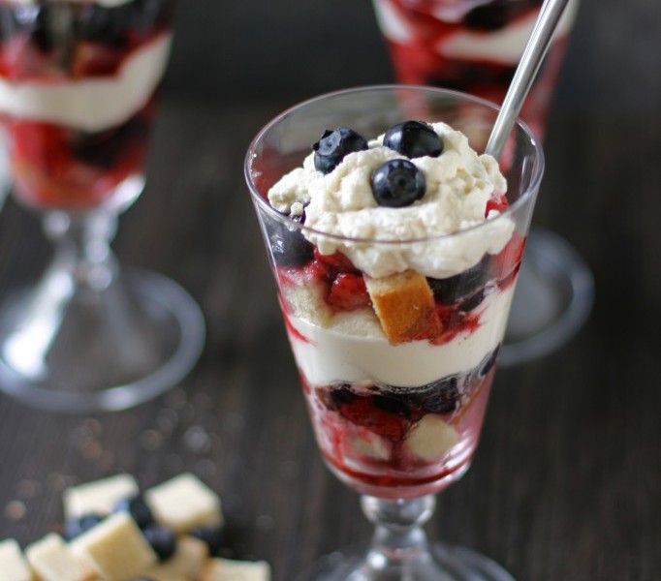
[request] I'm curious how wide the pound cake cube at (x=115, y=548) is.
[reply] ~2.2 centimeters
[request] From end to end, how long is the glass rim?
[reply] ~7.9 centimeters
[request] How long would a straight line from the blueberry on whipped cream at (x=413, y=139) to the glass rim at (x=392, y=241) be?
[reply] ~3.9 centimeters
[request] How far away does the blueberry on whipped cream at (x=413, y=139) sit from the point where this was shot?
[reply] ~44.7 centimeters
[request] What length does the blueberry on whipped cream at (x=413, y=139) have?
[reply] ~1.5 centimeters
